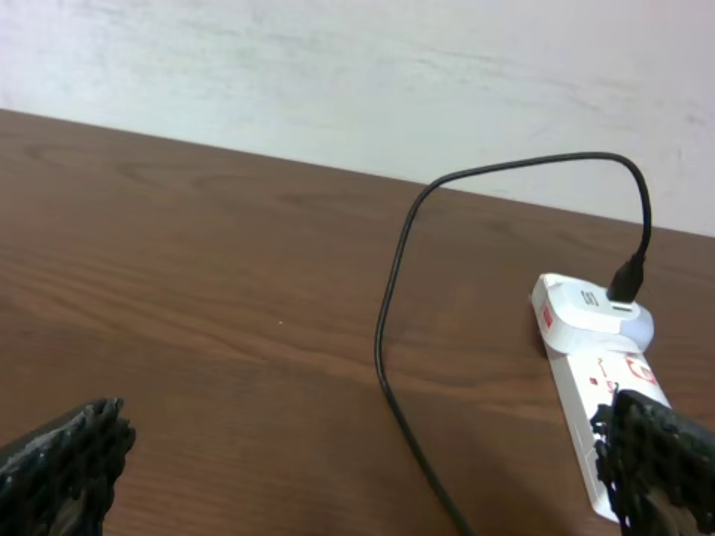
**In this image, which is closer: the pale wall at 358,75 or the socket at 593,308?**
The socket.

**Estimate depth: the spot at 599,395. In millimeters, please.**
300 millimeters.

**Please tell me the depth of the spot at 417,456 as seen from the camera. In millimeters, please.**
270 millimeters.

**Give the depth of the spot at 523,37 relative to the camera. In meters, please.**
0.518 meters.

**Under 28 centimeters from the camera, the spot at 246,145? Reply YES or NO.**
NO.

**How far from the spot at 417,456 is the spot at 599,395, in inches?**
4.9 inches.

